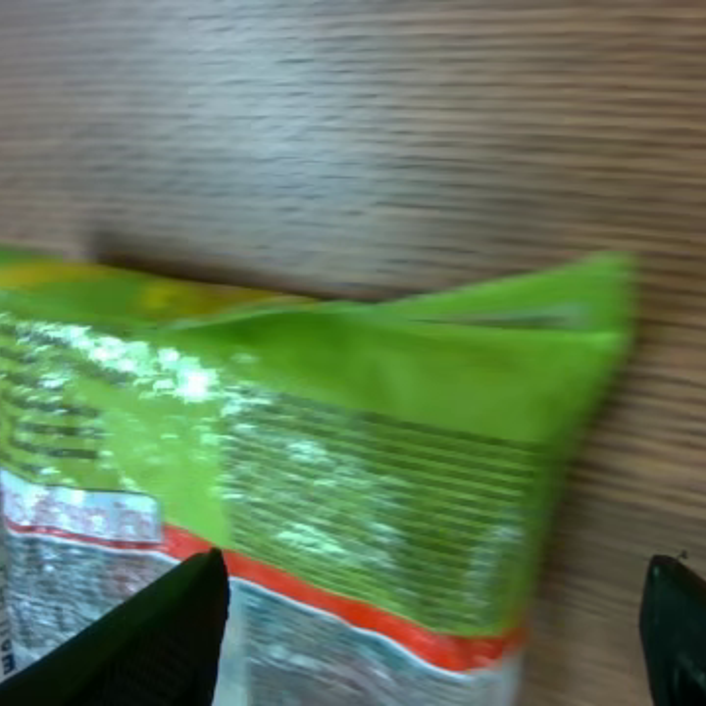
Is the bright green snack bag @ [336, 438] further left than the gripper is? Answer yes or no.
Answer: Yes
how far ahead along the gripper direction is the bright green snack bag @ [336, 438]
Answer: Along the tool axis, the bright green snack bag @ [336, 438] sits beyond the tool tip by 2.5 centimetres.
